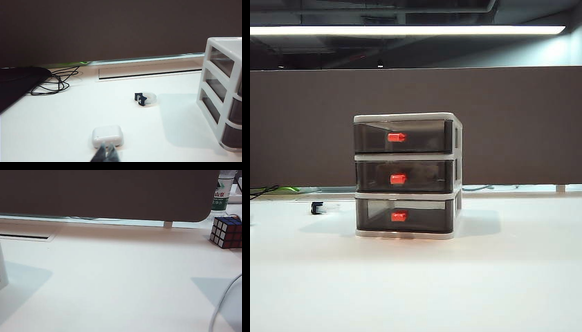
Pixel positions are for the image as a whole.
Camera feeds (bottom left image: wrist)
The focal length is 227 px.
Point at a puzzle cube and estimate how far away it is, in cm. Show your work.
Location: (227, 231)
Endpoints: (227, 216), (227, 248)
Span in the image = 248 − 216 = 32 px
Actual span ≈ 7.6 cm
Distance from the camera = focal length × actual span ÷ span in the image = 227 × 7.6 ÷ 32 = 53.9 cm
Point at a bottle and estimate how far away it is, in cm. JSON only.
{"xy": [224, 181], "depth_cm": 68.5}
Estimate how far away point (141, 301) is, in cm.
37.0
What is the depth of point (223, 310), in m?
0.350
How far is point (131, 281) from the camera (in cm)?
42.4
